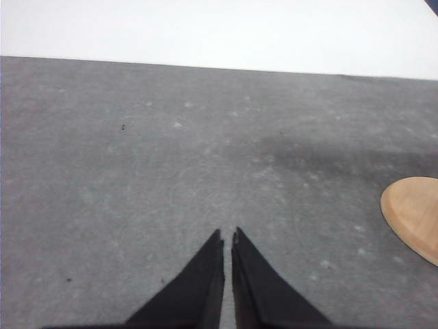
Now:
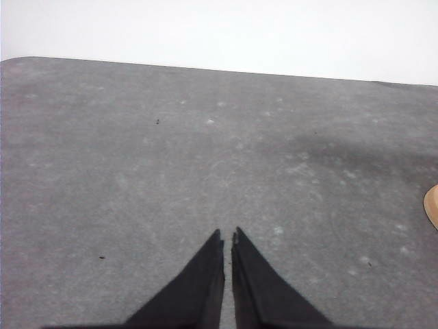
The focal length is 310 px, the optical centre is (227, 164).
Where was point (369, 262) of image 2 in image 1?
[329, 266]
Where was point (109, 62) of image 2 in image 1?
[70, 59]
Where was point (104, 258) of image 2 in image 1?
[71, 280]
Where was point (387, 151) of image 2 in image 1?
[348, 150]
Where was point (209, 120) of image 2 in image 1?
[176, 124]
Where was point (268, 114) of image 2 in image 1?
[236, 114]
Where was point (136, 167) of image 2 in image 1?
[102, 179]
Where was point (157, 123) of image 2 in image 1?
[123, 128]
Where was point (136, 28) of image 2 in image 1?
[97, 24]
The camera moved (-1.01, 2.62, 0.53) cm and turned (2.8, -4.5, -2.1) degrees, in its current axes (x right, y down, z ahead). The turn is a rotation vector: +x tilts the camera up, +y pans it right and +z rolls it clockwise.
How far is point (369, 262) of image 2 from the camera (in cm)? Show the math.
In image 1: (329, 266)
Lens distortion: small
Corrected for the turn = (329, 266) rotated by (-2.8, 4.5, 2.1) degrees = (355, 291)
Shift in y = 291 - 262 = 29 px
Pixels from centre = 291 - 164 = 127 px
Depth = (focal length * move down - pixels from centre * move ahead) / shift = (310 * 2.62 - 127 * 0.53) / 29 = (812.2 - 67.31) / 29 = 744.89 / 29 = 25.7 cm
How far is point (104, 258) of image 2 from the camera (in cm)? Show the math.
In image 1: (71, 280)
Lens distortion: small
Corrected for the turn = (71, 280) rotated by (-2.8, 4.5, 2.1) degrees = (94, 288)
Shift in y = 288 - 258 = 30 px
Pixels from centre = 288 - 164 = 124 px
Depth = (focal length * move down - pixels from centre * move ahead) / shift = (310 * 2.62 - 124 * 0.53) / 30 = (812.2 - 65.72) / 30 = 746.48 / 30 = 24.9 cm
